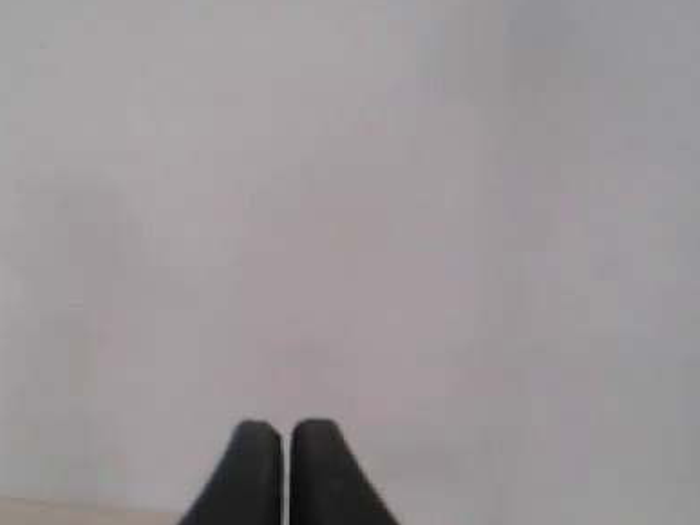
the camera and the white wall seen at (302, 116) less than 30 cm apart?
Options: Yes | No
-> No
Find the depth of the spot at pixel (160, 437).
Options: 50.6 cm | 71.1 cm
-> 71.1 cm
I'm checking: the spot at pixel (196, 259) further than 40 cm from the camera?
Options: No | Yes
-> Yes
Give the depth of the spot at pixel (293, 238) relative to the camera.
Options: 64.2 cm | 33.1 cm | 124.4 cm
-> 64.2 cm
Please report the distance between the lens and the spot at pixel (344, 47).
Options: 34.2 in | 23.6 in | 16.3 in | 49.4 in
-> 23.6 in
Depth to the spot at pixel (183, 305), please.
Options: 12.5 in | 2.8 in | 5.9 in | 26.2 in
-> 26.2 in
